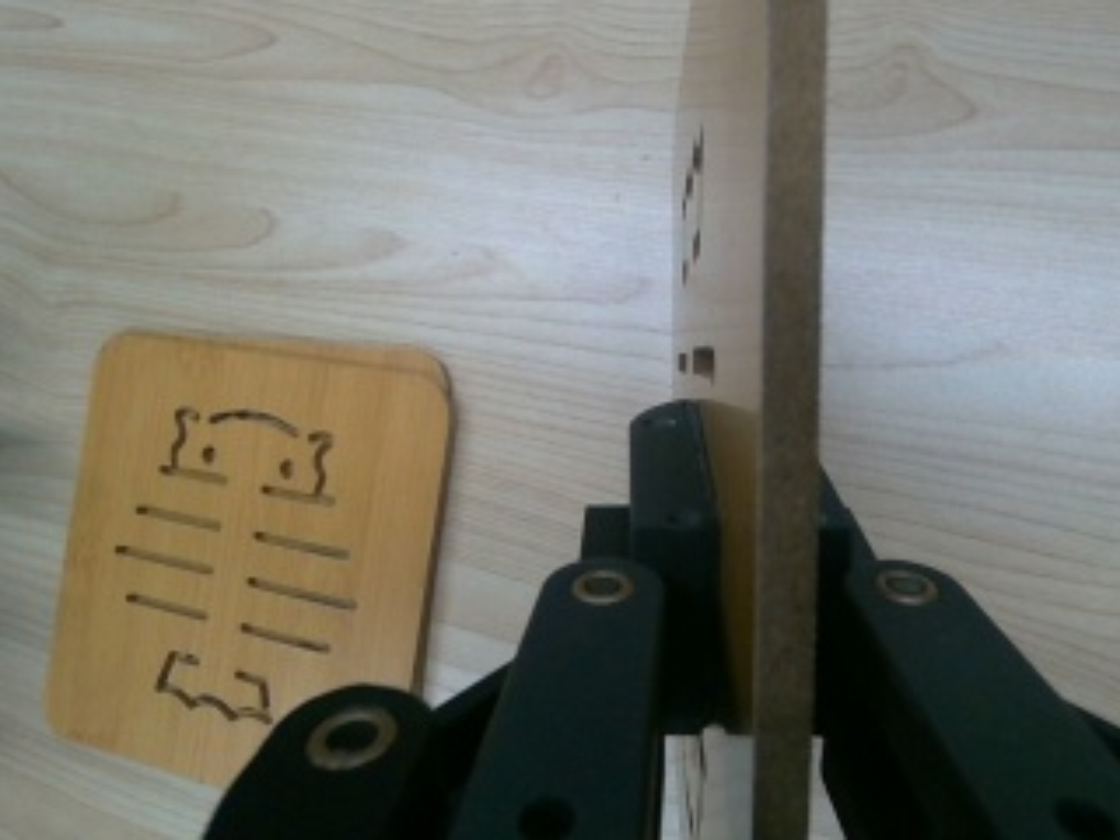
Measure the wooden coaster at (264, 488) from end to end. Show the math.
Real size ≈ 14.4 cm
Edge pixels: (219, 783), (279, 339)
Size in pixels = √((279 - 219)² + (783 - 339)²) = 448 px
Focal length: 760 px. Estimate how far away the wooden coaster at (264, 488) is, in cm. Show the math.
Distance = focal length · real size / size in pixels = 760 · 14.4 / 448 = 24.4 cm
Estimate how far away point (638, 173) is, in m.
0.225
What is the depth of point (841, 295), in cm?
20.9
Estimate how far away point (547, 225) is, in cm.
23.2
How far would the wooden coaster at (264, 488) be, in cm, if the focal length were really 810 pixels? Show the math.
Distance = focal length · real size / size in pixels = 810 · 14.4 / 448 = 26.0 cm
